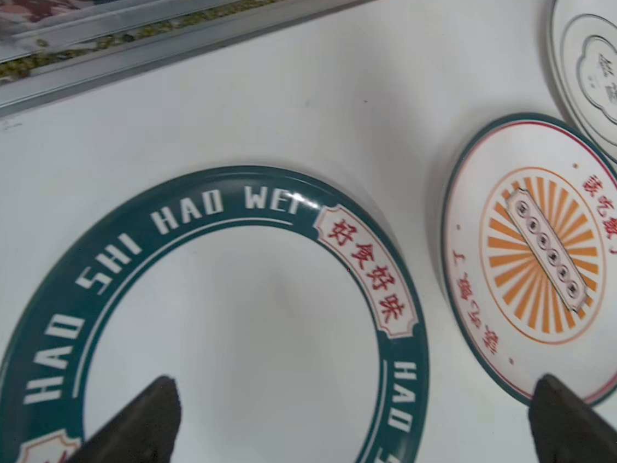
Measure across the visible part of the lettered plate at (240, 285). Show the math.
Physical span ≈ 17.9 cm
Edges: (12, 337), (426, 345)
Span in the image = sqrt((426 - 12)^2 + (345 - 337)^2) = 414 px
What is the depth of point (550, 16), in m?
0.294
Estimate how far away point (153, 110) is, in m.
0.189
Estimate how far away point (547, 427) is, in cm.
8.8
